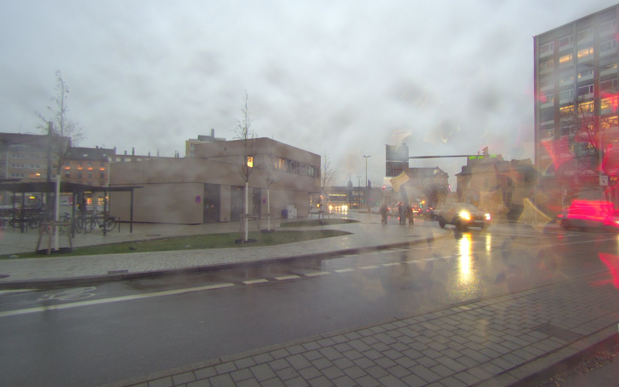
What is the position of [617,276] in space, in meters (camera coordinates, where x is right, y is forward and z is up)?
(5.43, 5.69, -1.40)

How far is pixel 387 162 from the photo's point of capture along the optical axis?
26.0m

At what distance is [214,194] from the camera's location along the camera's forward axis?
2543 centimetres

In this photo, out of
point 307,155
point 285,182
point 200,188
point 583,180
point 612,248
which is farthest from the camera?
point 307,155

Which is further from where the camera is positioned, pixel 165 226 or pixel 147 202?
pixel 147 202

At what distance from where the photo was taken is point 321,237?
13489 millimetres

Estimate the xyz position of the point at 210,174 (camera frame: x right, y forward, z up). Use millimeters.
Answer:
(-7368, 24592, 1356)

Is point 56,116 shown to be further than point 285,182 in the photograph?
No

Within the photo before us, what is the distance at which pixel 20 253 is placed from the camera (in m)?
10.7

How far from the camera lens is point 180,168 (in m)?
23.5

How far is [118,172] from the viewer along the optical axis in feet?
86.8

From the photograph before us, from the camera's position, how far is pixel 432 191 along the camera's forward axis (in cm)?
7489

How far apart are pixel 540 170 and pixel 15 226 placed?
85.6 meters

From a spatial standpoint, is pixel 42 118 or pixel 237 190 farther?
pixel 237 190

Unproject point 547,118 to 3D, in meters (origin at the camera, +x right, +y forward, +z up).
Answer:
(51.54, 70.17, 15.59)

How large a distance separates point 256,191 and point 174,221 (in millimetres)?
8855

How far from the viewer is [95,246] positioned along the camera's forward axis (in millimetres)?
12649

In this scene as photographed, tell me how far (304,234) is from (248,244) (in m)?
4.38

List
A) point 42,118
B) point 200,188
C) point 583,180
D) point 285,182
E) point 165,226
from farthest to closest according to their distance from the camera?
1. point 285,182
2. point 583,180
3. point 200,188
4. point 165,226
5. point 42,118

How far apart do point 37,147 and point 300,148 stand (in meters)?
28.2

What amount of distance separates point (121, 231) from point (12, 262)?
10.2 metres

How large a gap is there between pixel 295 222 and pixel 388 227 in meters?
8.25

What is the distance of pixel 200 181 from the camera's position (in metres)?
23.8
